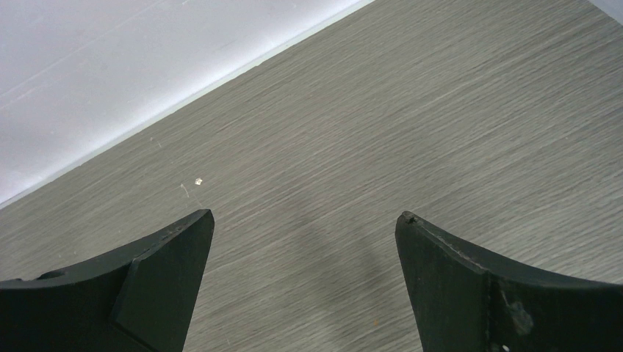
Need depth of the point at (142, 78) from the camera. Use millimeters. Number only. 354
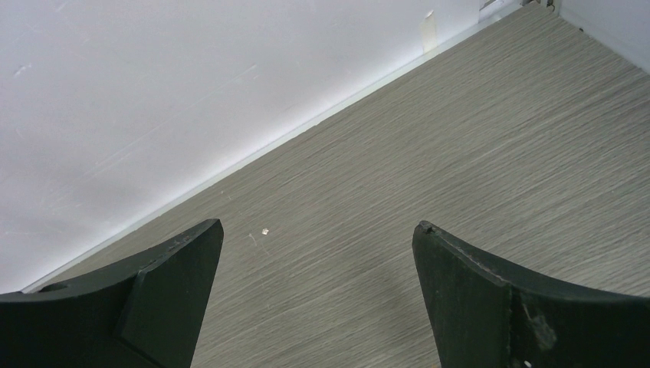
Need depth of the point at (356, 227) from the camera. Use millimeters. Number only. 335
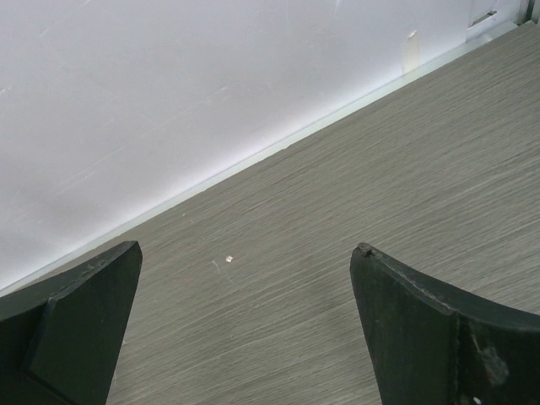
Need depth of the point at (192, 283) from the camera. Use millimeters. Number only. 402
